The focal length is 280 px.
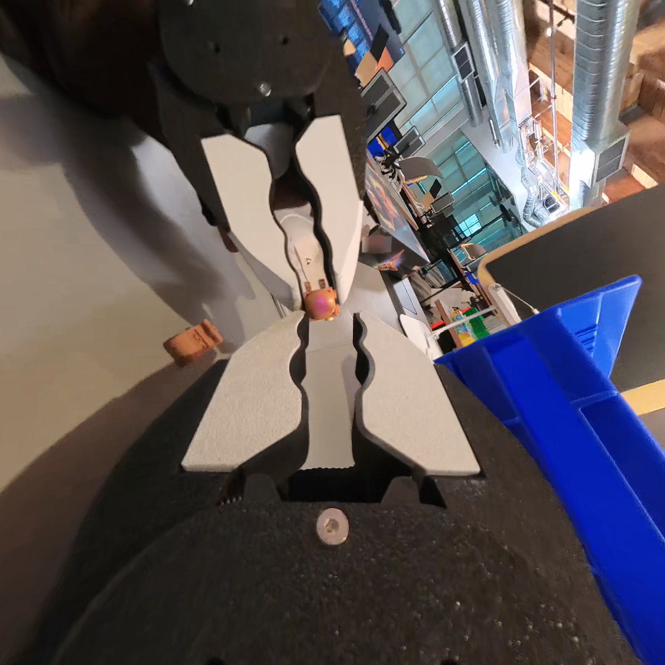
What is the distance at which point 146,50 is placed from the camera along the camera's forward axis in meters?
0.170

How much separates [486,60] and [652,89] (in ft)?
8.341

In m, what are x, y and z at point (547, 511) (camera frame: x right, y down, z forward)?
(0.044, 0.036, 0.057)

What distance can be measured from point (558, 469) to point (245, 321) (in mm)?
225

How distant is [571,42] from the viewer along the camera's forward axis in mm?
3729

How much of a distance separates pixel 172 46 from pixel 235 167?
4.9cm

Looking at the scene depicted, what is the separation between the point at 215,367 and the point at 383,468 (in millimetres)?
59

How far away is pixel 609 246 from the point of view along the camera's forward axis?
0.477 m

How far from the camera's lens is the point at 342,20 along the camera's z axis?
176.48 inches

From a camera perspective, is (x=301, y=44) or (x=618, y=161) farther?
(x=618, y=161)

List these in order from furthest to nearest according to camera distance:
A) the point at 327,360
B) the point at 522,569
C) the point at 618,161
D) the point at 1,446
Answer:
1. the point at 618,161
2. the point at 327,360
3. the point at 1,446
4. the point at 522,569

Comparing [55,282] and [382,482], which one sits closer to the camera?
[382,482]

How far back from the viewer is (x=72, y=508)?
4.08 inches

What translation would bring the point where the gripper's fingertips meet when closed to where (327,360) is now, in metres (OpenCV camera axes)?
(-0.004, 0.036, 0.134)

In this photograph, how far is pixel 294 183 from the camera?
0.177m

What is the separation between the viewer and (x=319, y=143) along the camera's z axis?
0.451ft

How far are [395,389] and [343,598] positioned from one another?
0.052 m

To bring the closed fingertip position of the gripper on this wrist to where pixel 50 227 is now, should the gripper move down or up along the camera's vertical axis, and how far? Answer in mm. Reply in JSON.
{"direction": "up", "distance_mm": 46}

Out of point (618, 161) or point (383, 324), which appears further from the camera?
point (618, 161)

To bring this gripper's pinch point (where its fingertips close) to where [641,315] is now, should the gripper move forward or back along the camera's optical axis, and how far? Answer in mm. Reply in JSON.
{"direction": "forward", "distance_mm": 295}

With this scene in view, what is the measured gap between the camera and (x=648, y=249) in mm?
461

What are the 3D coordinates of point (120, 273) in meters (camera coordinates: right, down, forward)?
(-0.122, -0.034, 0.160)

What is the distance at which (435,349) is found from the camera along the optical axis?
1.936 ft

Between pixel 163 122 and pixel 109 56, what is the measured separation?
0.116m

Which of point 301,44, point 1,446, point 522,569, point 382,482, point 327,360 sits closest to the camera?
point 522,569

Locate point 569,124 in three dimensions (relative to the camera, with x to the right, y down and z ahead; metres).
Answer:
(3.748, -3.283, 4.411)

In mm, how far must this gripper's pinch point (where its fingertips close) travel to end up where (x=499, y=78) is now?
7155
